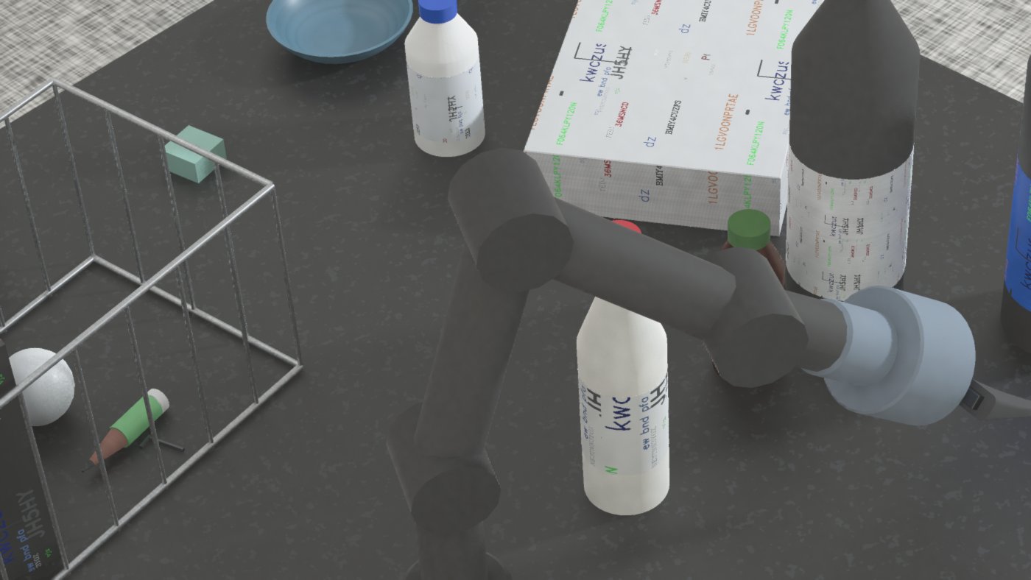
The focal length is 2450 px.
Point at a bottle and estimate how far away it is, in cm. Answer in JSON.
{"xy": [444, 81], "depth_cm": 194.3}
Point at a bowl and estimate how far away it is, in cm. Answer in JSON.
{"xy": [337, 27], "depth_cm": 212.9}
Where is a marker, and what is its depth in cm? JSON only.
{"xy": [130, 426], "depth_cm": 176.1}
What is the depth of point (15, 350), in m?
1.85
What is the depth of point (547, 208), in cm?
138.5
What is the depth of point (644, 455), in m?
1.66
